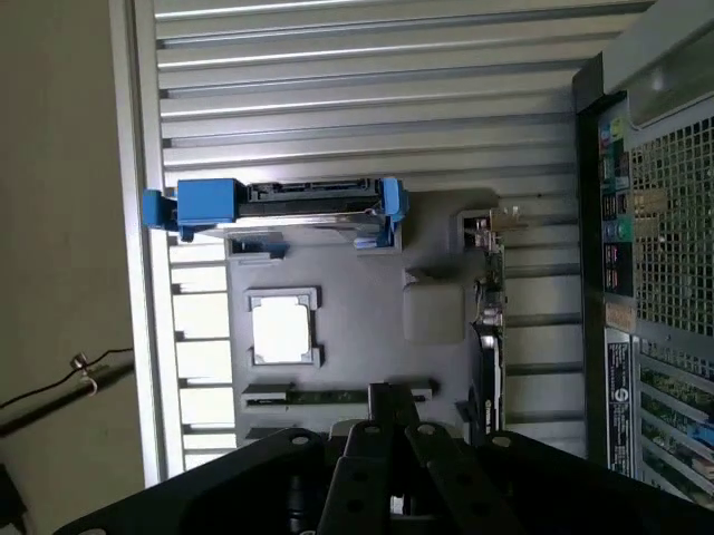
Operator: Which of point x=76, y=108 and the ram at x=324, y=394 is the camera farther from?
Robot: point x=76, y=108
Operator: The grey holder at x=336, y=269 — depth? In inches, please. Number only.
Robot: 14
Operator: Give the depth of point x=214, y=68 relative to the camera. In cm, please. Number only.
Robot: 36
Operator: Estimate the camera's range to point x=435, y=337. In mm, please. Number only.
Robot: 208
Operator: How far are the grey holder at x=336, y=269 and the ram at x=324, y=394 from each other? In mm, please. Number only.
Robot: 99
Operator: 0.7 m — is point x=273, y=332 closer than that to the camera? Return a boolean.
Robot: true
